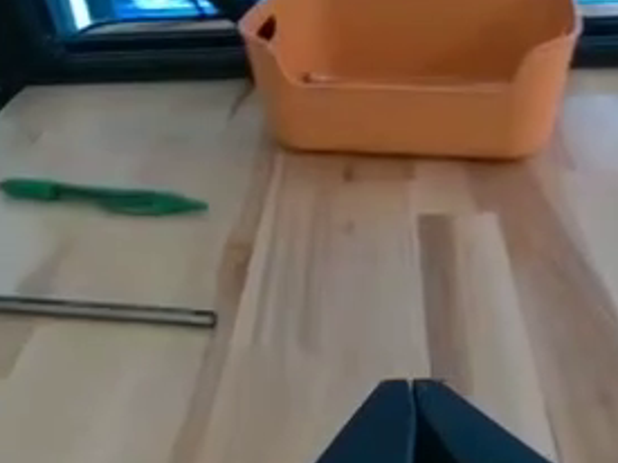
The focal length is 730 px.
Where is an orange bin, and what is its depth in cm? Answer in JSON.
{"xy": [412, 66], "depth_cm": 55.0}
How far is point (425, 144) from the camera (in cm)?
45.5
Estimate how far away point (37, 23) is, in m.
0.58
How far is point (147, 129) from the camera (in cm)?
52.3
